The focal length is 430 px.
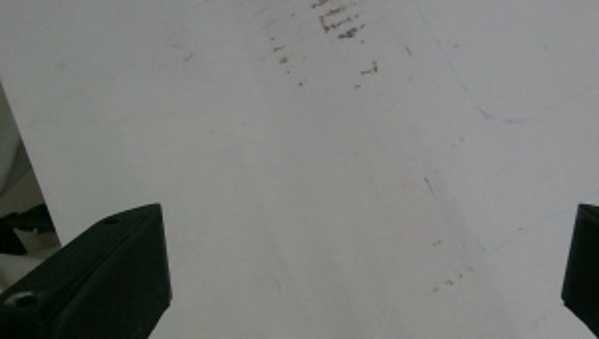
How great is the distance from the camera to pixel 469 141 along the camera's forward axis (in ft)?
1.014

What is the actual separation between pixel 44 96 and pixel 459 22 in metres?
0.307

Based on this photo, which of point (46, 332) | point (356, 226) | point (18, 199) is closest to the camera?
point (46, 332)

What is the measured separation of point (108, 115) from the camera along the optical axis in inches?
11.97

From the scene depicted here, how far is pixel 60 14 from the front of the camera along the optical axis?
0.324 meters

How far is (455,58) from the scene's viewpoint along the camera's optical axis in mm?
328

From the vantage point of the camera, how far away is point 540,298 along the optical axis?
0.279m

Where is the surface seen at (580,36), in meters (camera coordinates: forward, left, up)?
(0.339, -0.227, 0.107)

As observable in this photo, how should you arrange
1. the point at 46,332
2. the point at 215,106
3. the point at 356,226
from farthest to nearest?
1. the point at 215,106
2. the point at 356,226
3. the point at 46,332

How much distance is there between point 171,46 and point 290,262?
177mm

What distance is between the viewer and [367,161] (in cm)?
30.2

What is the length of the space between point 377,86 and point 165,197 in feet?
0.554

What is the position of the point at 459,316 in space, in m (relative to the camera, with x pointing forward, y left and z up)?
(0.274, -0.106, -0.097)

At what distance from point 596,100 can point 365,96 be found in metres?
0.182

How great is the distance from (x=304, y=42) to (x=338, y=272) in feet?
0.557

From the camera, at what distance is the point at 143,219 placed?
8.6cm

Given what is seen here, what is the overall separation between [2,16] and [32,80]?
0.055 m

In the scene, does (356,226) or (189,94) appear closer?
(356,226)

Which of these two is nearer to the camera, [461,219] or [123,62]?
[461,219]

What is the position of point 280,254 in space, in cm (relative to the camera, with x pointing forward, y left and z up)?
(28.1, 1.2, -5.6)

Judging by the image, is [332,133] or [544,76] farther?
[544,76]

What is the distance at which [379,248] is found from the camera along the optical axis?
285 mm

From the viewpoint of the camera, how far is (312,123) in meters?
0.308
